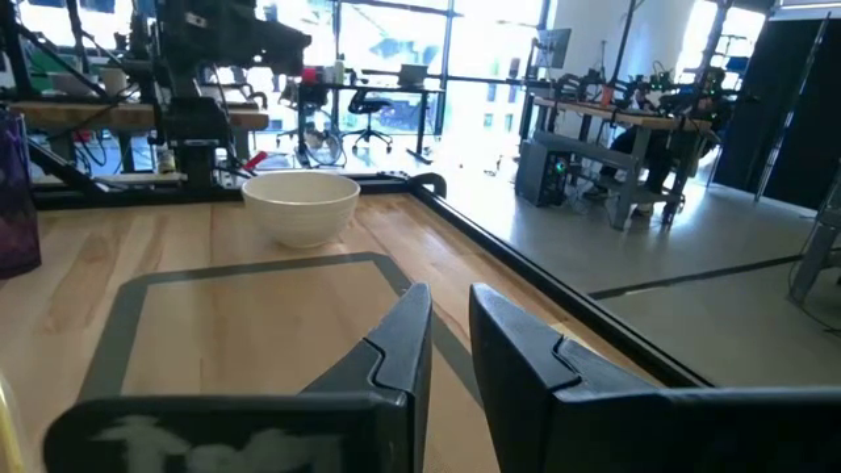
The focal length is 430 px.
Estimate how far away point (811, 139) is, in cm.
377.6
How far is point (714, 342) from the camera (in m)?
1.887
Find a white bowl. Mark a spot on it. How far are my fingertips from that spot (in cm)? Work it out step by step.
Where the fingertips would meet: at (459, 304), depth ≈ 10.9 cm
White bowl: at (284, 191), depth ≈ 62.1 cm
Forward = object depth - fingertip depth = 62.1 - 10.9 = 51.2 cm
Right of the fingertips ≈ -20.5 cm
Down from the fingertips ≈ -7.8 cm
Total distance = sqrt(forward^2 + right^2 + down^2) = sqrt(51.2^2 + (-20.5)^2 + (-7.8)^2) = 55.7 cm
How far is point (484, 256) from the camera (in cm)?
57.9
